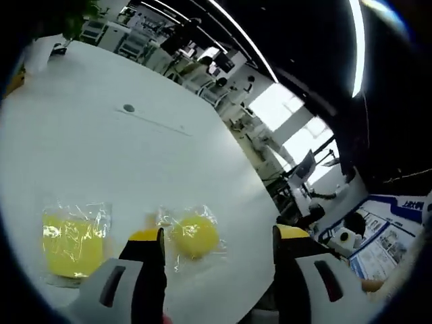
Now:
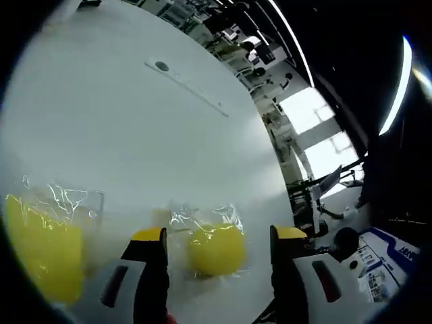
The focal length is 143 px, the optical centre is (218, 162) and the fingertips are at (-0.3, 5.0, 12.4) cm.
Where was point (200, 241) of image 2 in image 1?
[179, 233]
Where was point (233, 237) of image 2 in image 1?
[205, 226]
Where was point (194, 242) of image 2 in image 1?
[175, 233]
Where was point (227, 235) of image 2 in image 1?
[199, 224]
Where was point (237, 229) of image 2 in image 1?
[209, 220]
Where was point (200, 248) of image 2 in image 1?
[180, 238]
